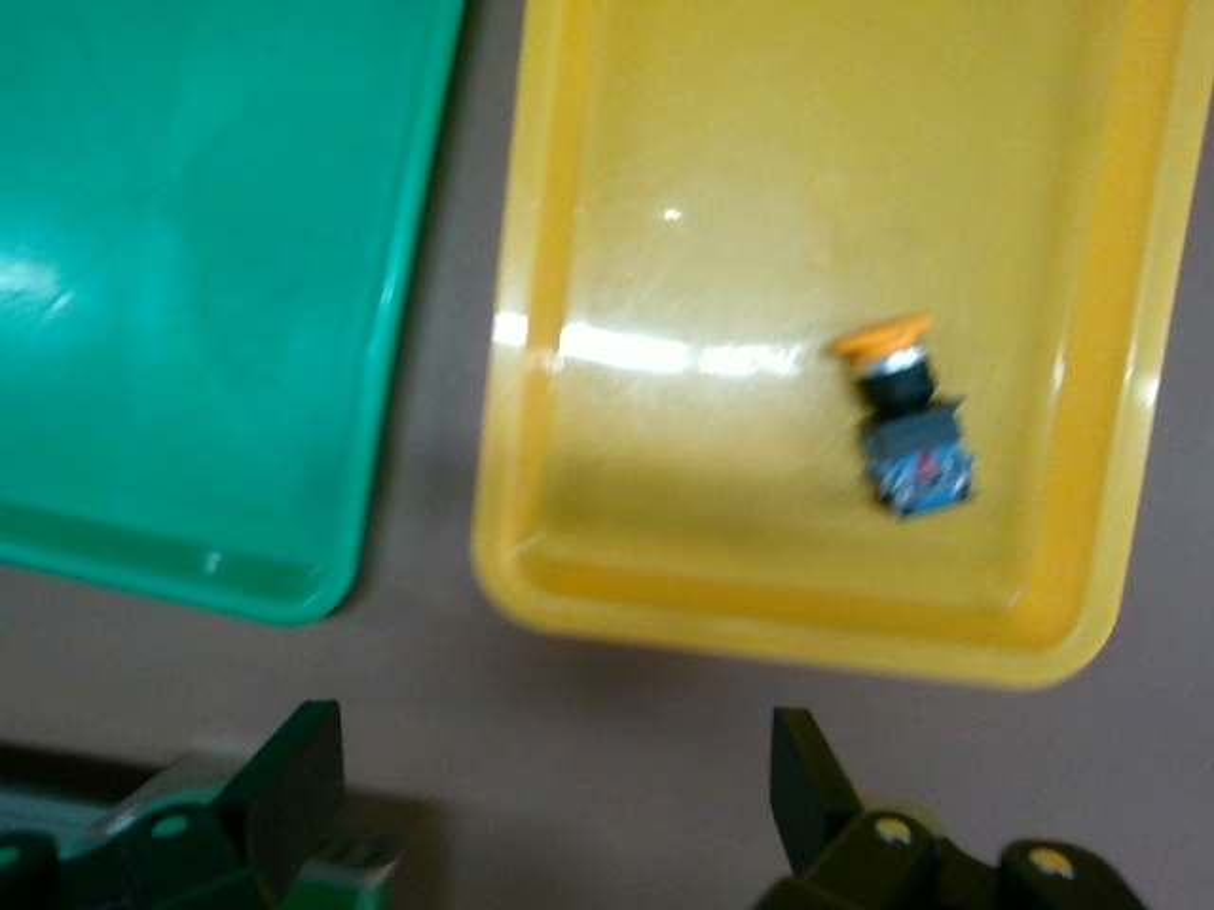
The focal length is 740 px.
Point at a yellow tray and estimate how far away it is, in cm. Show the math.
Pixel: (748, 181)
Endpoints: (501, 278), (1161, 348)
Size in the image = sqrt((1161 - 501)**2 + (348 - 278)**2) = 664 px
True size ~ 26.5 cm
Depth = focal length * true size / size in the image = 740 * 26.5 / 664 = 29.5 cm
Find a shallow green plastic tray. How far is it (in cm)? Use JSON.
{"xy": [217, 160], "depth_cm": 32.2}
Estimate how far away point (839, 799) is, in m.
0.115
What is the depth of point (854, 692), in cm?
32.8
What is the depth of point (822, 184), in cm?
31.3
